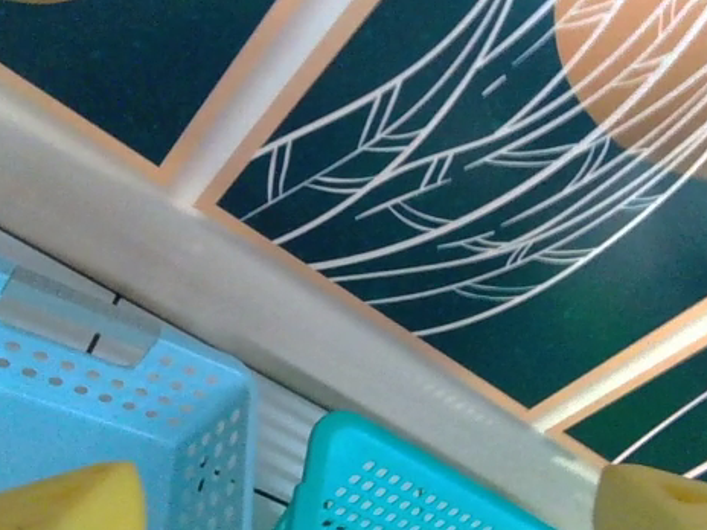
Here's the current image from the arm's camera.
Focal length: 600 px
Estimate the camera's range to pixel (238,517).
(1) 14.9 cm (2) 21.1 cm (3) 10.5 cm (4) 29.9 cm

4

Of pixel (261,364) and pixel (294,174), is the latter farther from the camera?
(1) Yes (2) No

2

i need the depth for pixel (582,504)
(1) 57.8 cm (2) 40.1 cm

1

